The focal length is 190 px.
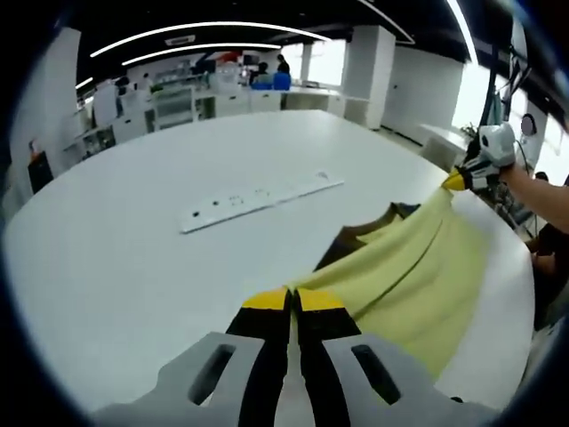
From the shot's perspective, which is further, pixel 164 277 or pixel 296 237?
pixel 296 237

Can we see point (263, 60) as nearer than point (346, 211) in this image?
No

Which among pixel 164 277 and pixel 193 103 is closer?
pixel 164 277

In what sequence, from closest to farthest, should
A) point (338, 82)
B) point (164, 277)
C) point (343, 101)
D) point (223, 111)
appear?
point (164, 277) → point (223, 111) → point (343, 101) → point (338, 82)

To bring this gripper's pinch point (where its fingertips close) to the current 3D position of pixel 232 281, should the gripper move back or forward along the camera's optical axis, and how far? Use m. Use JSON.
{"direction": "forward", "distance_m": 0.049}

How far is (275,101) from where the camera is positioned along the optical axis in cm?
202.2

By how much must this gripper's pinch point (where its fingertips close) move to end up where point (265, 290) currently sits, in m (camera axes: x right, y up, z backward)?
(-0.023, -0.027, -0.046)

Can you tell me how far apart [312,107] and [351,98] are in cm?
74.4

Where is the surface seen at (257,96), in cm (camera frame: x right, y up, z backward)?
(-39.7, 130.7, -187.1)

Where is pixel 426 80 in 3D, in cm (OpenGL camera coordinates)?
(306.2, 295.6, -269.7)

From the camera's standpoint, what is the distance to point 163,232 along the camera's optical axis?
0.676 feet

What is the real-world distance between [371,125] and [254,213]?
4355mm

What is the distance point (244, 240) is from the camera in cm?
21.5

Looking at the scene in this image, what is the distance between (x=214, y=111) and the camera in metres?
1.728

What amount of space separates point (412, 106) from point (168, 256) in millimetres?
5010

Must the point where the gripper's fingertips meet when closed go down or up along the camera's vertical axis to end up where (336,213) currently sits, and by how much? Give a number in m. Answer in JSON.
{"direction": "up", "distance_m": 0.047}

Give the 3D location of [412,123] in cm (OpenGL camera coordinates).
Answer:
(288.8, 207.7, -349.0)

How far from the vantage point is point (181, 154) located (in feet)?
1.250

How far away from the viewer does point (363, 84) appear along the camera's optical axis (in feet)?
10.482

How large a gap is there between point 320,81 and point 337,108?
2.758 meters

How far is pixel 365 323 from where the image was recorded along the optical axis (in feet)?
0.423

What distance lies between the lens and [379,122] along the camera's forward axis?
3.763m

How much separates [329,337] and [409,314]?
123mm

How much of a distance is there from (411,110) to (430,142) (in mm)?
2774

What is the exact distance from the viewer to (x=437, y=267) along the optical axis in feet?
0.547

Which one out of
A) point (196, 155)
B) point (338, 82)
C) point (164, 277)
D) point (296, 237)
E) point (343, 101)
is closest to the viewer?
point (164, 277)

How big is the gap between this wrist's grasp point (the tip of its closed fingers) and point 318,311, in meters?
0.045
